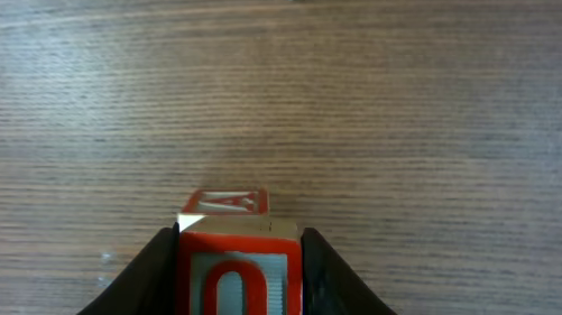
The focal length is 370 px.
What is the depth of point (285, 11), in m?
0.14
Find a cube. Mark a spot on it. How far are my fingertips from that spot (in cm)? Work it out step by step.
Where the fingertips would meet: at (238, 245), depth ≈ 9.5 cm
Cube: at (238, 251), depth ≈ 8.2 cm
Ahead = object depth - fingertip depth = 8.2 - 9.5 = -1.3 cm
Right of the fingertips ≈ 0.0 cm
Down from the fingertips ≈ -0.3 cm
Straight-line distance = √(ahead² + right² + down²) = √((-1.3)² + 0.0² + (-0.3)²) = 1.3 cm
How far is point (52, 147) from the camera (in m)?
0.15
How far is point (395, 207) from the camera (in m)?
0.14
